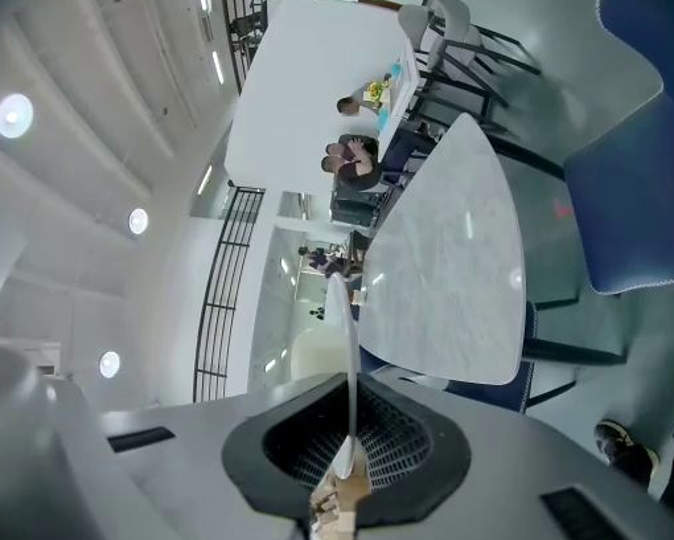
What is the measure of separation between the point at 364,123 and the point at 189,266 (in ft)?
15.482

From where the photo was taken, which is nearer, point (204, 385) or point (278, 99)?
point (278, 99)

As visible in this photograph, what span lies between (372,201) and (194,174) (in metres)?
5.045

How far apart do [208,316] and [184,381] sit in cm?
162.8

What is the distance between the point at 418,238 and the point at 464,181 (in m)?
0.237

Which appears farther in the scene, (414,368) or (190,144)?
(190,144)

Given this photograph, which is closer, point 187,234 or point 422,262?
point 422,262

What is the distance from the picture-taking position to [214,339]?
154.17 inches

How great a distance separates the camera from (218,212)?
16.596ft

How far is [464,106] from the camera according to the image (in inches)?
51.47

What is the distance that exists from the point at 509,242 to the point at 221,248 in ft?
17.054

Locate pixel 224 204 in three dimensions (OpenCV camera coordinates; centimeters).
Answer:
(-316.5, -182.6, 512.9)

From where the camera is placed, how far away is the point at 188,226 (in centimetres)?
447.6

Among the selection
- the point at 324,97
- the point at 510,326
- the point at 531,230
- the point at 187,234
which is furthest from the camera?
the point at 187,234

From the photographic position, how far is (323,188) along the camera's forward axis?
438.9cm

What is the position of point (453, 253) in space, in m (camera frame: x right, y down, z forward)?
(0.257, -0.038, 0.399)

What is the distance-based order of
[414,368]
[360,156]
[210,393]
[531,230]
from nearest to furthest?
[414,368], [531,230], [360,156], [210,393]

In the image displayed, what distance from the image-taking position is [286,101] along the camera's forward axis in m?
2.443

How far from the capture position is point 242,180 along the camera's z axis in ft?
14.852

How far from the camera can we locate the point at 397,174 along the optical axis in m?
1.635

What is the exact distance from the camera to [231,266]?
437.2 cm

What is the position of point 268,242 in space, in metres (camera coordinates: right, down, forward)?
(-1.556, -0.621, 4.474)

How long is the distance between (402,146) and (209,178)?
6015 millimetres
